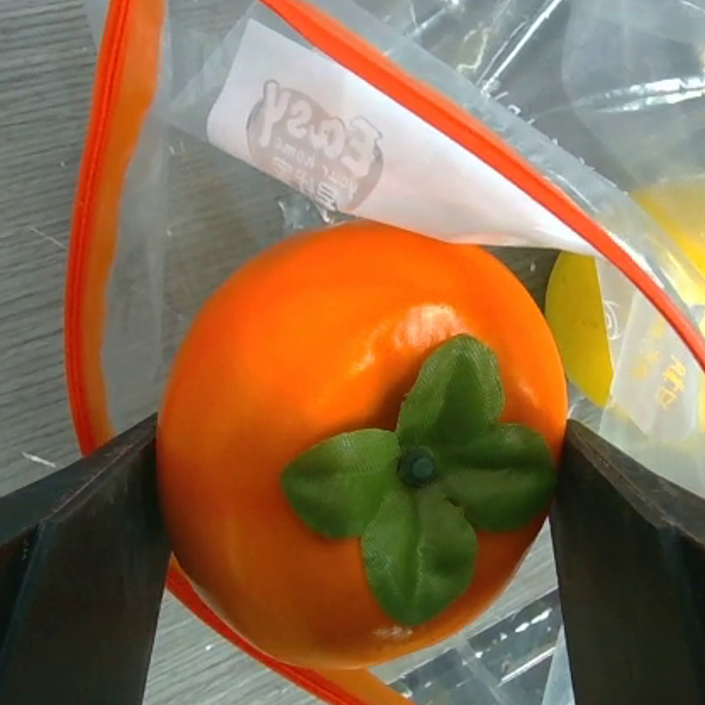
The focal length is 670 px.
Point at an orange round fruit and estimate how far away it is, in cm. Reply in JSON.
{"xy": [361, 422], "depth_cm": 10.9}
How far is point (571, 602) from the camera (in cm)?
12.3
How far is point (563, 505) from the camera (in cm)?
12.8
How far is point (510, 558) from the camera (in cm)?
12.1
